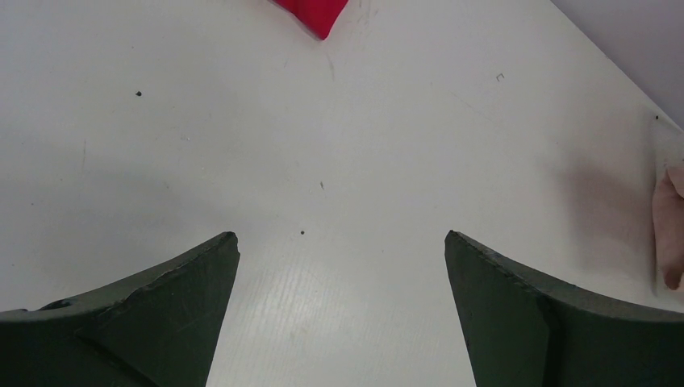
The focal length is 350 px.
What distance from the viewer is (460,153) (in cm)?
40.9

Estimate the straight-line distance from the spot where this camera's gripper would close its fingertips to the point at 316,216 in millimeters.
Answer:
171

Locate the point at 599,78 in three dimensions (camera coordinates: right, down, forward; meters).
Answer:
(0.418, -0.196, 0.572)

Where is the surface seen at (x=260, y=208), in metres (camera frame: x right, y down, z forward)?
(-0.073, 0.010, 0.297)

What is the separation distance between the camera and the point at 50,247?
0.231 metres

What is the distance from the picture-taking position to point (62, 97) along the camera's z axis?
243 mm

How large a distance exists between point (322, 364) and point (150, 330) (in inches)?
9.90

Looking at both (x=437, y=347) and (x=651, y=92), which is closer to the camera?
(x=437, y=347)

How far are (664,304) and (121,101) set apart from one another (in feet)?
2.637

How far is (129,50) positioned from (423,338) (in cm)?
36.5

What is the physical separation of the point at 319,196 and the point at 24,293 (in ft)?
0.713

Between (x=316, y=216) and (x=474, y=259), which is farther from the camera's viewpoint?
(x=316, y=216)

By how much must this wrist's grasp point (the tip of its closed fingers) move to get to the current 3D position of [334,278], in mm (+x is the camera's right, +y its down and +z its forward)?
(-10, 56, 170)

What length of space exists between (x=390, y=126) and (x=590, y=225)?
363 mm

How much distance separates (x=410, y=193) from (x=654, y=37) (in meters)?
0.516

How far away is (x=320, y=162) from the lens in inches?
12.86

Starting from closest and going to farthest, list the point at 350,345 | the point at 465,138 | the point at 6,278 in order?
1. the point at 6,278
2. the point at 350,345
3. the point at 465,138

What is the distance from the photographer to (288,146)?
1.033 ft

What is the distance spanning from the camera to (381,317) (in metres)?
0.336

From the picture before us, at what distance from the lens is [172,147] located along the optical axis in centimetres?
27.1

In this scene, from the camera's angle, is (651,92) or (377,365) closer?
(377,365)

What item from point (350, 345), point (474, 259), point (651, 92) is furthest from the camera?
point (651, 92)

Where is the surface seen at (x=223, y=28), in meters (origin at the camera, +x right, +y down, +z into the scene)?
(-0.107, -0.146, 0.301)

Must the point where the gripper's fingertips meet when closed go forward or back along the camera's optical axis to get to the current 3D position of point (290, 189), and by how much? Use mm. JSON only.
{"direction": "forward", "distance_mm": 162}

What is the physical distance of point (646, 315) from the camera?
61mm

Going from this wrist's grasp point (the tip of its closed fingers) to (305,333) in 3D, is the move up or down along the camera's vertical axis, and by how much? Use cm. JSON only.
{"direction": "down", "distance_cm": 9.9}

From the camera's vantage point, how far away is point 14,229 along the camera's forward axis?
22.4 centimetres
